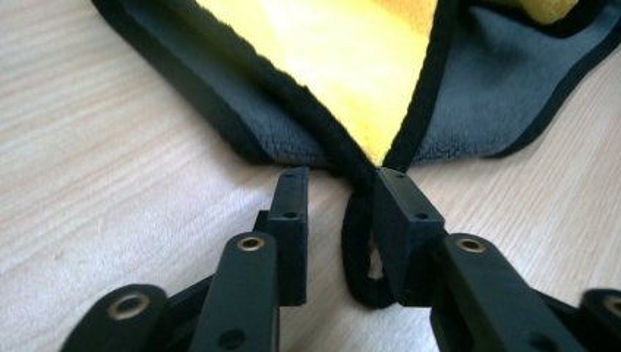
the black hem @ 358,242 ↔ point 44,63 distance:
14.5 cm
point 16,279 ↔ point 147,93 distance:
7.8 cm
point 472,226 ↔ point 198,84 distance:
12.3 cm
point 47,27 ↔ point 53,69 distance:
2.8 cm
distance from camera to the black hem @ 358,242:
9.6 cm
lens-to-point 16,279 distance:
9.0 cm
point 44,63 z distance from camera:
13.0 cm
